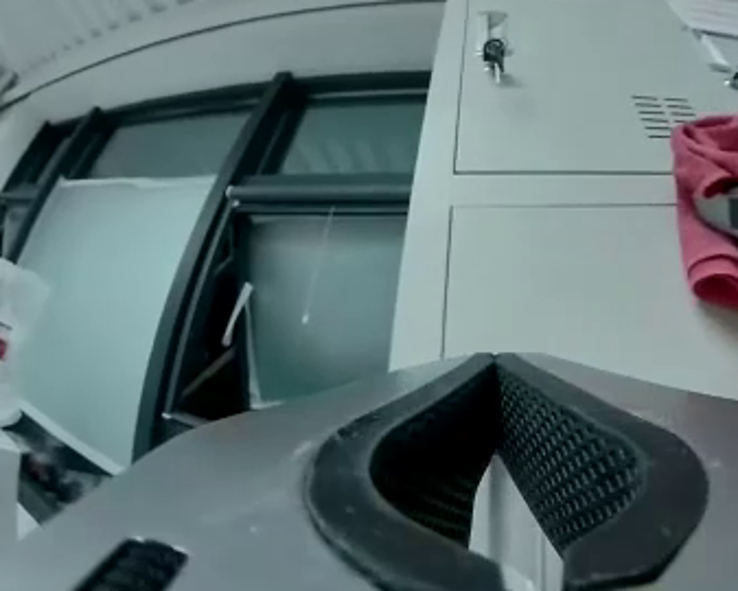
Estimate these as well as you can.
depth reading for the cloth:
13.1cm
